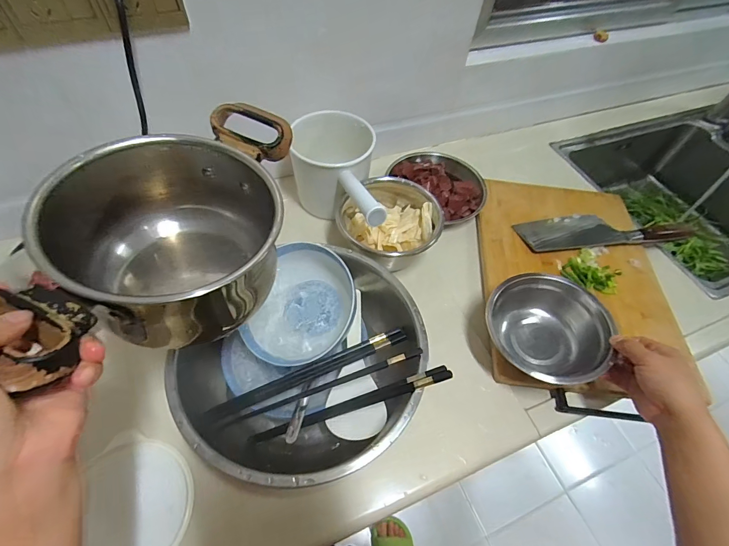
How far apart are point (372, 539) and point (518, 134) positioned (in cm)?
112.9

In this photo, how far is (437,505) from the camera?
1.134 metres

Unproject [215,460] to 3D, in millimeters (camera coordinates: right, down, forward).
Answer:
(-137, 173, 338)

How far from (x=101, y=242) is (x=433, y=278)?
0.439 meters

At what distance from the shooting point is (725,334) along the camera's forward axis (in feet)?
1.733

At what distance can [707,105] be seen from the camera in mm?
970

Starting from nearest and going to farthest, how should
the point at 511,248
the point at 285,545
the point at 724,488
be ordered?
the point at 724,488
the point at 285,545
the point at 511,248

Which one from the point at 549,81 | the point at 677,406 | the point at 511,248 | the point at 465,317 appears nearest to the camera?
the point at 677,406

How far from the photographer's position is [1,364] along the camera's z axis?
196 millimetres

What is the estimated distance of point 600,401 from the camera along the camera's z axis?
0.479 meters

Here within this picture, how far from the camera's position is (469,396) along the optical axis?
478 millimetres

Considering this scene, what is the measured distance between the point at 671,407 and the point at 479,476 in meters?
0.951

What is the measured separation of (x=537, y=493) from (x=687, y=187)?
3.191 ft

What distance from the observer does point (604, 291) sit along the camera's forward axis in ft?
1.824

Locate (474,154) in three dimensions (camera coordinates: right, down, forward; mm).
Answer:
(241, -261, 804)

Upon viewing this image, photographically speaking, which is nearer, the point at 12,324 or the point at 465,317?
the point at 12,324

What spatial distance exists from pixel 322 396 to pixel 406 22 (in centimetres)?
62.5

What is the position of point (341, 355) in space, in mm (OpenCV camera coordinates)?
(-28, 100, 446)

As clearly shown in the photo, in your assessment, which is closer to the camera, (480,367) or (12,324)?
(12,324)

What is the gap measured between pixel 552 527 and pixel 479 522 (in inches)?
8.63

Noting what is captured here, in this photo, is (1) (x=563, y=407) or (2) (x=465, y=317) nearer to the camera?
(1) (x=563, y=407)

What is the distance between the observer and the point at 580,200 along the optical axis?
0.684 meters

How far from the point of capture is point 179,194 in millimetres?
365
